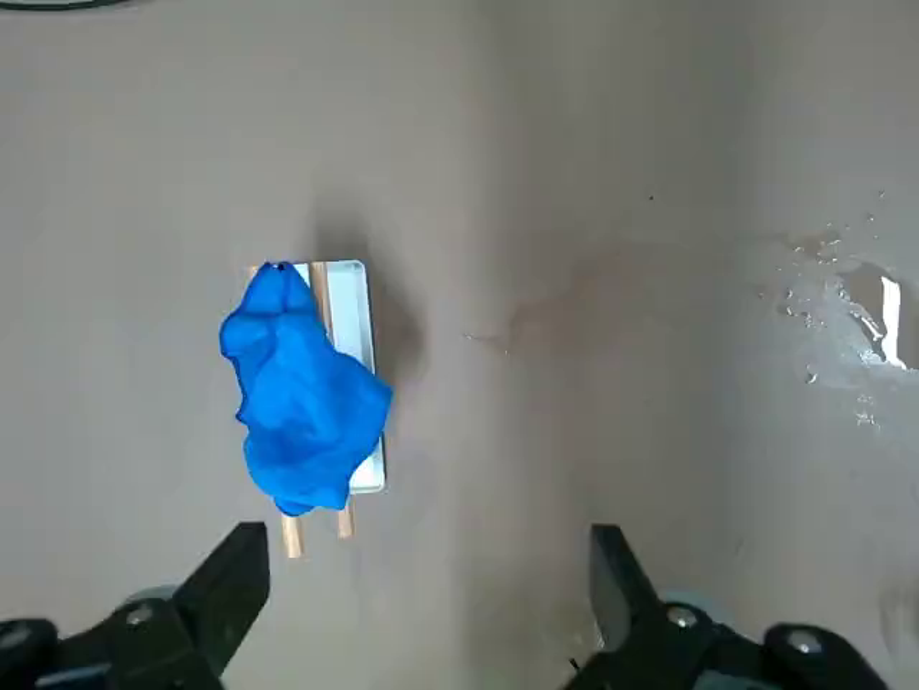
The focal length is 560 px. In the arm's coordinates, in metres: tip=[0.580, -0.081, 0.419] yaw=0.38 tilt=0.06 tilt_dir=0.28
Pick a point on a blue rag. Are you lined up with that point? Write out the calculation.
Blue rag: at (302, 390)
Going straight down, the gripper lands at: (436, 348)
Gap right in the picture ≈ -0.100 m
Gap up in the picture ≈ -0.010 m
Picture right, in the arm's axes = (cos(yaw), sin(yaw)) = (cos(0.38), sin(0.38)) = (0.929, 0.371)
Picture up, in the arm's axes = (-sin(yaw), cos(yaw)) = (-0.371, 0.929)
Move = gap right × picture right + gap up × picture up = -0.100 × (0.929, 0.371) + (-0.010) × (-0.371, 0.929) = (-0.089, -0.046) m
Target = tip + move = (0.580, -0.081) + (-0.089, -0.046) = (0.491, -0.127) m
Length of the move = √((-0.089)² + (-0.046)²) = 0.100 m
Lined up (within 0.02 m)? 0.100 ≥ 0.02, so no
